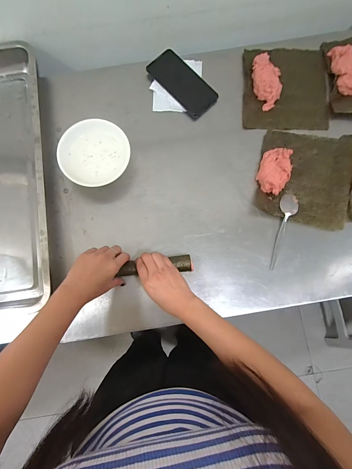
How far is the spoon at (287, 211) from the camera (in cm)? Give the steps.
Edge pixels: (284, 192), (273, 269)
Physical span across the line of sight ≈ 16.2 cm
Apparent span = √((284 − 273)² + (269 − 192)²) = 78 px
Focal length ≈ 250 px
Distance = focal length × physical span / apparent span = 250 × 16.2 / 78 = 51.9 cm
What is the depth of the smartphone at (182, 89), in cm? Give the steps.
Edge pixels: (156, 58), (208, 110)
Physical span across the line of sight ≈ 16.8 cm
Apparent span = √((208 − 156)² + (110 − 58)²) = 74 px
Distance = focal length × physical span / apparent span = 250 × 16.8 / 74 = 56.8 cm
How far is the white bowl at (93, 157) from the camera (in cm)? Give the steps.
Edge pixels: (56, 152), (130, 152)
Physical span across the line of sight ≈ 15.6 cm
Apparent span = 130 − 56 = 74 px
Distance = focal length × physical span / apparent span = 250 × 15.6 / 74 = 52.7 cm
